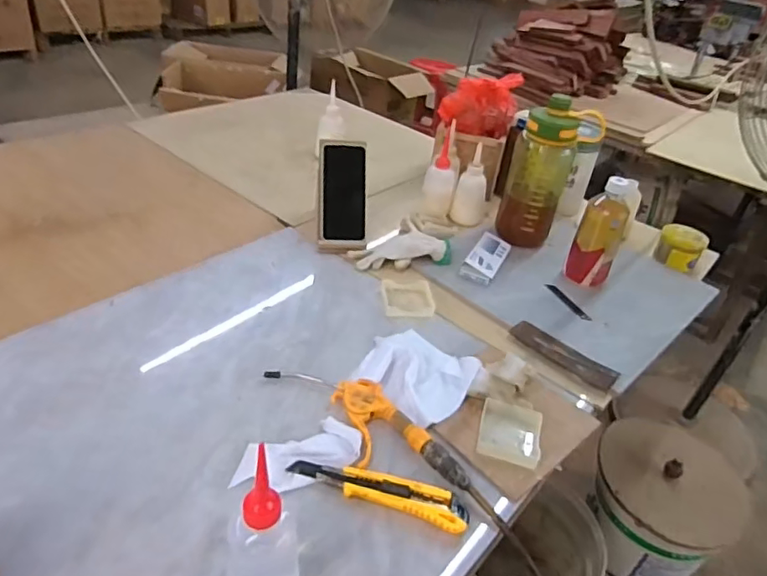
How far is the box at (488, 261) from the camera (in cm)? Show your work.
Edge pixels: (498, 236), (471, 280)
Actual size: about 8.8 cm
Size in pixels = sqrt((498 - 471)^2 + (280 - 236)^2) = 52 px
Focal length: about 560 px
Depth = focal length * actual size / size in pixels = 560 * 8.8 / 52 = 94.8 cm
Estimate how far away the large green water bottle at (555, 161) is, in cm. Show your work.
Edge pixels: (572, 100), (497, 233)
Actual size: about 27.2 cm
Size in pixels = sqrt((572 - 497)^2 + (233 - 100)^2) = 153 px
Depth = focal length * actual size / size in pixels = 560 * 27.2 / 153 = 99.6 cm
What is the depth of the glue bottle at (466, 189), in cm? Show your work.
Edge pixels: (482, 142), (461, 226)
Actual size: about 16.7 cm
Size in pixels = sqrt((482 - 461)^2 + (226 - 142)^2) = 87 px
Depth = focal length * actual size / size in pixels = 560 * 16.7 / 87 = 107.5 cm
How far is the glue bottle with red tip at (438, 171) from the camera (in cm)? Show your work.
Edge pixels: (454, 119), (431, 218)
Actual size: about 19.6 cm
Size in pixels = sqrt((454 - 431)^2 + (218 - 119)^2) = 102 px
Depth = focal length * actual size / size in pixels = 560 * 19.6 / 102 = 107.6 cm
